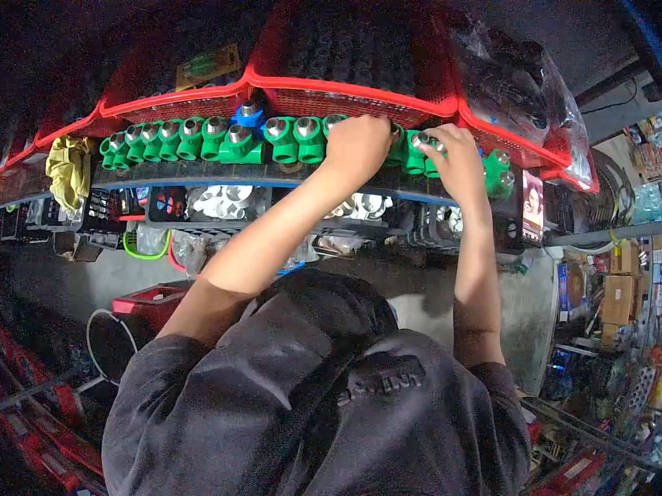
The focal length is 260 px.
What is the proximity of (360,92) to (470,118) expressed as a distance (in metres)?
0.154

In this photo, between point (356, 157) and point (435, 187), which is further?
point (435, 187)

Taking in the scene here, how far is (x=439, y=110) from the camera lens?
27.5cm

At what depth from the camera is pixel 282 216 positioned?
27.0cm

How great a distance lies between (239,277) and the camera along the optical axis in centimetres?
27.3

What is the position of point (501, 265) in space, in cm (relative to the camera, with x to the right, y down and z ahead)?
(70.2, 6.7, 88.1)

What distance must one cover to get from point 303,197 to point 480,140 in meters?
0.328

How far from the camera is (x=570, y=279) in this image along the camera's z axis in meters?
1.339

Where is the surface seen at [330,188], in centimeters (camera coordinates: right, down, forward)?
(0.0, -6.2, 26.3)

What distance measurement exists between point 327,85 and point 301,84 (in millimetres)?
29

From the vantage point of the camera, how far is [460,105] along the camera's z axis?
0.272 m

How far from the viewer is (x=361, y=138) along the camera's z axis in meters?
0.256

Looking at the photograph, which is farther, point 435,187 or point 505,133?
point 435,187

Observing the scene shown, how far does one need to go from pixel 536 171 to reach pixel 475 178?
30.2 centimetres

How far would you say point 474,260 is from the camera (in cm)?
30.0

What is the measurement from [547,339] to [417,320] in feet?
4.423

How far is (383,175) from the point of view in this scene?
1.223 feet

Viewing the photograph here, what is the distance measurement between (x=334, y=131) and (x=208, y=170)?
0.212 meters

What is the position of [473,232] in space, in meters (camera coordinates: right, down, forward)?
(0.182, -0.021, 0.289)

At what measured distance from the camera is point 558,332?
4.640 ft
